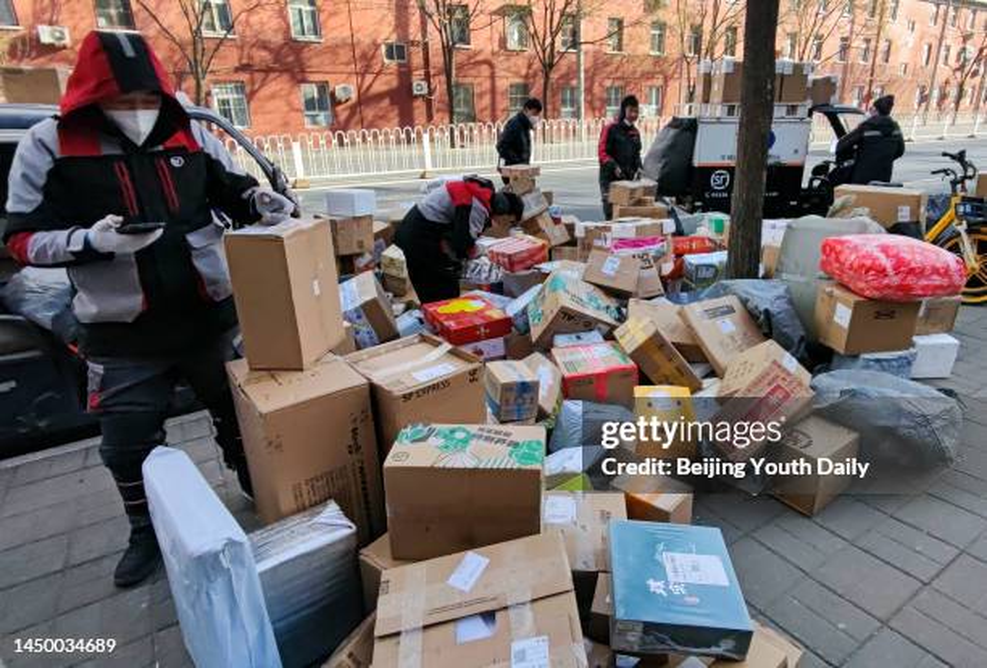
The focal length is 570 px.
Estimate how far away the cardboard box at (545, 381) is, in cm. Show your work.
Edges: (533, 352), (553, 418)
True span ≈ 33.6 cm
Span in pixels = √((553 - 533)² + (418 - 352)²) = 69 px
Distance from the camera = focal length · true span / span in pixels = 570 · 33.6 / 69 = 277.6 cm
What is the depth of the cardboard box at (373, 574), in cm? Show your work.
Edges: (408, 561), (367, 613)
True span ≈ 20.0 cm
Span in pixels = √((408 - 367)² + (613 - 561)²) = 66 px
Distance from the camera = focal length · true span / span in pixels = 570 · 20.0 / 66 = 172.7 cm
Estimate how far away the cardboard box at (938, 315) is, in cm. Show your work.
Edges: (917, 314), (957, 314)
True span ≈ 23.5 cm
Span in pixels = 957 - 917 = 40 px
Distance from the camera = focal length · true span / span in pixels = 570 · 23.5 / 40 = 334.9 cm
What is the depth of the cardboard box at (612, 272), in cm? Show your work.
Edges: (585, 264), (639, 277)
True span ≈ 35.7 cm
Span in pixels = √((639 - 585)² + (277 - 264)²) = 56 px
Distance from the camera = focal length · true span / span in pixels = 570 · 35.7 / 56 = 363.4 cm
